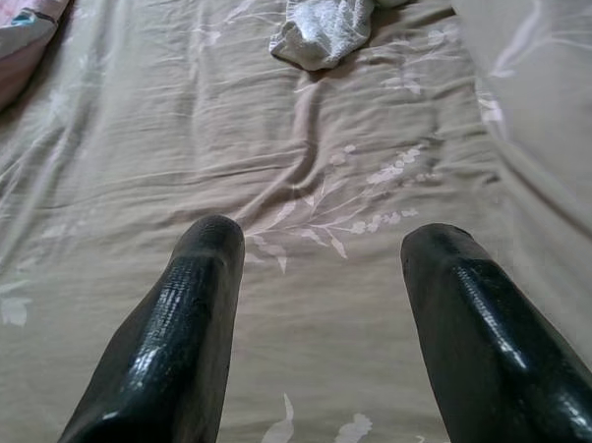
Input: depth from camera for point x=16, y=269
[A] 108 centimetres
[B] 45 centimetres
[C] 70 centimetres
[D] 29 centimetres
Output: [B] 45 centimetres
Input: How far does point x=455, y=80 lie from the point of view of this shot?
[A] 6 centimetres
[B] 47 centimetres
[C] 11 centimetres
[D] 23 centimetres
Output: [B] 47 centimetres
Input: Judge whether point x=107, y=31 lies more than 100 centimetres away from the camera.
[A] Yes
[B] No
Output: [B] No
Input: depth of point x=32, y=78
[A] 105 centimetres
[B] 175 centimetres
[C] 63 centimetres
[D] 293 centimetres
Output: [C] 63 centimetres
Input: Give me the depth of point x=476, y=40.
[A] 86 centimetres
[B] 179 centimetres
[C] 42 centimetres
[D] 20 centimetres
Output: [C] 42 centimetres
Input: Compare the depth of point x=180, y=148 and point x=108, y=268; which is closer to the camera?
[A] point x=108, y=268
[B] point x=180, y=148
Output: [A] point x=108, y=268
